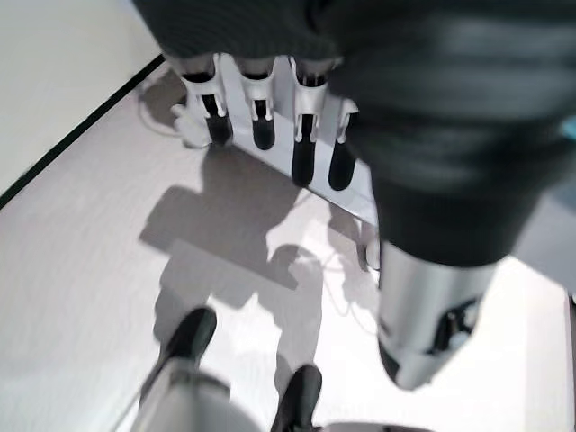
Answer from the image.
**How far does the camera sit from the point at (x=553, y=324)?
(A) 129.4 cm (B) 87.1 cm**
(B) 87.1 cm

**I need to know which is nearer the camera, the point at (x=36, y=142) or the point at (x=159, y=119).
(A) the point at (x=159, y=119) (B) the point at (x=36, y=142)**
(B) the point at (x=36, y=142)

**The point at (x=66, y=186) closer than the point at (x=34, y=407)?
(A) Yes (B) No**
(B) No

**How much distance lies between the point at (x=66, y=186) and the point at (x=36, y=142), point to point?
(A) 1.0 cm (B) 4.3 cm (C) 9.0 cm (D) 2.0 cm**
(C) 9.0 cm

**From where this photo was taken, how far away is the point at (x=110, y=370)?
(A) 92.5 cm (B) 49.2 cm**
(B) 49.2 cm

